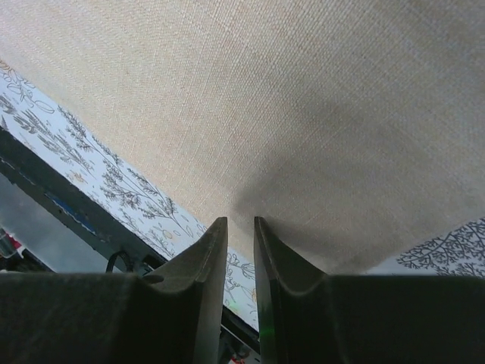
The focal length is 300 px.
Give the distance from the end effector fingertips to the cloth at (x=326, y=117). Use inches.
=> 2.7 inches.
